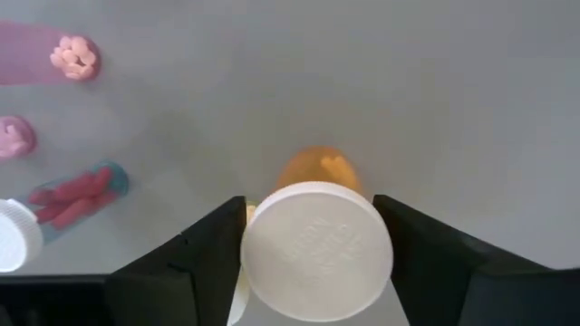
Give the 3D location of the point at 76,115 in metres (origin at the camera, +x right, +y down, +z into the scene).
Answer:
(-0.114, -0.026, 0.156)

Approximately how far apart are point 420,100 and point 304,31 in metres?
0.061

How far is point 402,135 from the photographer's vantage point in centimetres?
14.0

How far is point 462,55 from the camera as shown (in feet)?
0.418

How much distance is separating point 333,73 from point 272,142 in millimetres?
44

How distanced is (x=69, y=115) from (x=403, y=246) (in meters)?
0.175

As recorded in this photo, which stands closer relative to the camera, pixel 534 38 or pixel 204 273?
pixel 204 273

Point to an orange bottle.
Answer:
[316, 244]

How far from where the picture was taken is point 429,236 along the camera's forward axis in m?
0.074

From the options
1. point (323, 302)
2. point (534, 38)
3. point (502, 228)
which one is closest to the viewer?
point (323, 302)

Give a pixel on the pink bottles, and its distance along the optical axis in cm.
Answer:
[62, 59], 14.1 cm

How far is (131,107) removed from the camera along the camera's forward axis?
15.1 centimetres

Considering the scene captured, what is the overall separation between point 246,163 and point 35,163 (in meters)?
0.125

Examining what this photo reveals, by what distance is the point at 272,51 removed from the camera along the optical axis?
0.135 meters

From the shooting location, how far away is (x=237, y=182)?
15.5cm

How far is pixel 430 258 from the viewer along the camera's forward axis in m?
0.074

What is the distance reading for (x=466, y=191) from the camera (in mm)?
144

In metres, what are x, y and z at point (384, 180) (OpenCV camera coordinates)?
(0.047, 0.008, 0.147)

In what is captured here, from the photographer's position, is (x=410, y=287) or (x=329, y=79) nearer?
(x=410, y=287)
